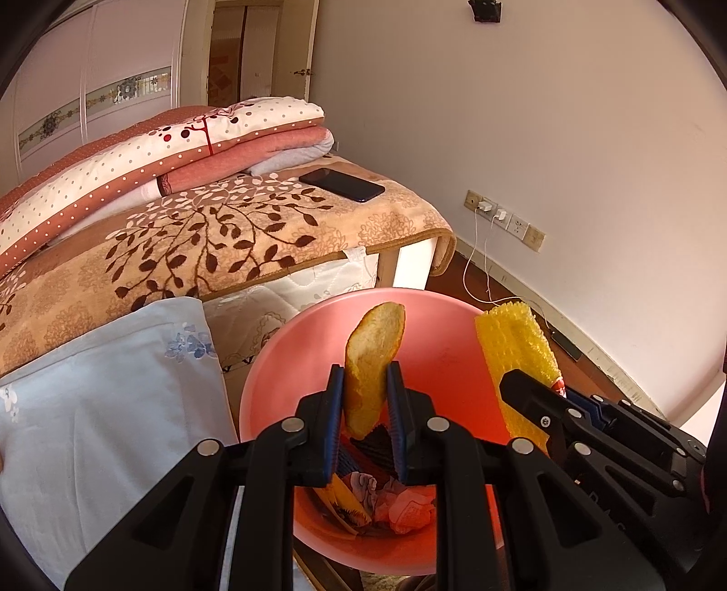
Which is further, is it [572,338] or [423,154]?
[423,154]

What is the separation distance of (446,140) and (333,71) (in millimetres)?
1240

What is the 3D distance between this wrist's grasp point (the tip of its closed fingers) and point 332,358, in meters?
0.124

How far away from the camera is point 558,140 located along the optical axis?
74.8 centimetres

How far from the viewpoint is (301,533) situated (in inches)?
3.89

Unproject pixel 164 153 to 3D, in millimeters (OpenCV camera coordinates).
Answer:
(-347, -253, 342)

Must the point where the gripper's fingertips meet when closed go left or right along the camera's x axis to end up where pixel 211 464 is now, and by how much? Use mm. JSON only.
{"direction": "left", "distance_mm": 41}

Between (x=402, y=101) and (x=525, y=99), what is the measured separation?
2.415 ft

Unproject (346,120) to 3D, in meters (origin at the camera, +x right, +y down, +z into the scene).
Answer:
(-0.128, -1.300, 1.734)

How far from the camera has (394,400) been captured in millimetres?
92

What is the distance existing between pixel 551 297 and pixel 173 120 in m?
1.858

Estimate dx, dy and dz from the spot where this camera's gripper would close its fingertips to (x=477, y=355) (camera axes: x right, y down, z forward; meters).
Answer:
(0.104, 0.017, 0.110)

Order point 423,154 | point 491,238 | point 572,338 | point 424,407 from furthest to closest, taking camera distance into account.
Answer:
point 423,154, point 491,238, point 572,338, point 424,407

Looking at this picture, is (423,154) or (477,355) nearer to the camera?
(477,355)

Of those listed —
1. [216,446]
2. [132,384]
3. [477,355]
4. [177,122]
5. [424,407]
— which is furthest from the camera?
[177,122]

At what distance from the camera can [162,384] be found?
0.173 meters

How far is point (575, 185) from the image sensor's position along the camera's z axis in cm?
77.2

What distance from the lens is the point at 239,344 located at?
398 mm

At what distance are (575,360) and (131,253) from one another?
1.332 meters

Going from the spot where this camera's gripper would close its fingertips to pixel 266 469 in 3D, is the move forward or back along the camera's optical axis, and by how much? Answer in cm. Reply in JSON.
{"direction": "back", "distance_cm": 7.2}

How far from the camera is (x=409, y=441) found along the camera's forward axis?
7.3 cm

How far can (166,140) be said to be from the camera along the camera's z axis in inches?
13.13

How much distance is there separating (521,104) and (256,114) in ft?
3.363

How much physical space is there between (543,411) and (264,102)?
60.9cm

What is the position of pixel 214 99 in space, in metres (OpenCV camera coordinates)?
(-1.687, -2.255, 2.205)

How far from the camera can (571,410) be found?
0.086 metres

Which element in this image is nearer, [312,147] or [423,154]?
[312,147]
